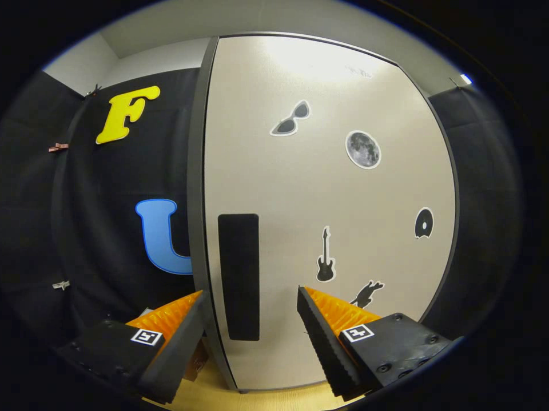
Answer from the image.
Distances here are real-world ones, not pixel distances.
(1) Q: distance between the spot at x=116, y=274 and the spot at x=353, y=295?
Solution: Around 28.6 inches.
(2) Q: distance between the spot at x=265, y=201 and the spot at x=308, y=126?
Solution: Around 4.0 inches.
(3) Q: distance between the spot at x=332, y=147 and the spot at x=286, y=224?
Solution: Around 4.0 inches.
